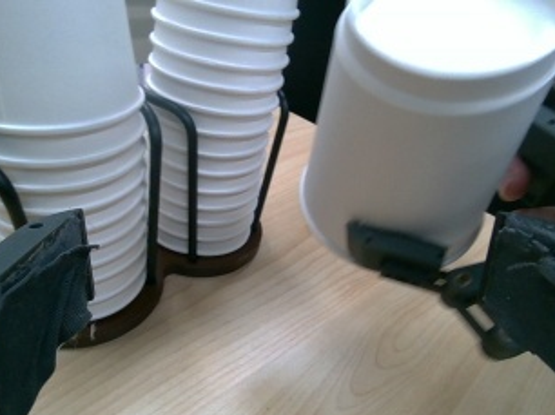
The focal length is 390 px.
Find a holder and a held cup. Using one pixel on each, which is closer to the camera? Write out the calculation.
Holder: at (173, 260), depth ≈ 29.4 cm
Held cup: at (425, 136), depth ≈ 13.1 cm
Depths: 13.1 < 29.4
Closer: held cup
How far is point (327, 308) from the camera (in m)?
0.29
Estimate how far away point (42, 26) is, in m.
0.15
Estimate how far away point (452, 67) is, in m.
0.12
